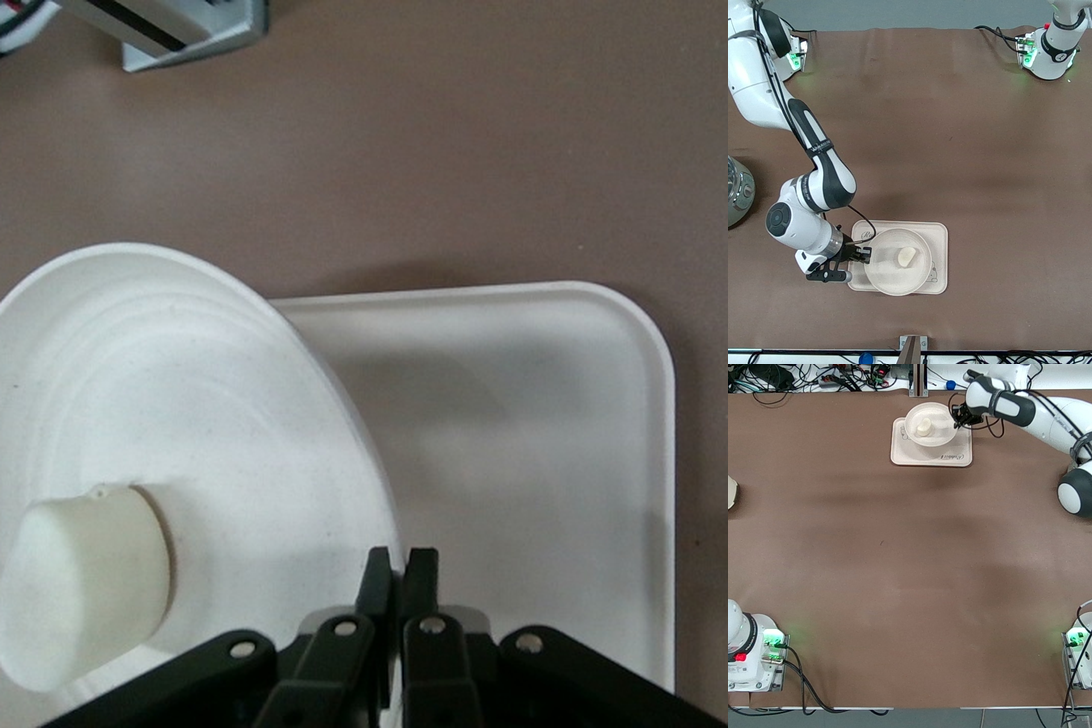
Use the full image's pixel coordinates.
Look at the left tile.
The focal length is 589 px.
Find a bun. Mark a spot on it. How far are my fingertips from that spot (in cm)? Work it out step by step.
Where the fingertips would meet: pixel (403, 580), depth: about 16.4 cm
Bun: pixel (82, 583), depth: about 19.9 cm
Forward = object depth - fingertip depth = 19.9 - 16.4 = 3.5 cm
Right of the fingertips: about -11.2 cm
Down from the fingertips: about 1.5 cm
Distance = sqrt(forward^2 + right^2 + down^2) = sqrt(3.5^2 + (-11.2)^2 + 1.5^2) = 11.8 cm
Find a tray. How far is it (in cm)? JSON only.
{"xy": [560, 456], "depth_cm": 20.6}
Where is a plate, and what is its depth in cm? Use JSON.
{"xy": [182, 381], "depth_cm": 21.8}
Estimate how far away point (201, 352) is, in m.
0.212
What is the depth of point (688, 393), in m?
0.194
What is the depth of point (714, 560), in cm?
19.1
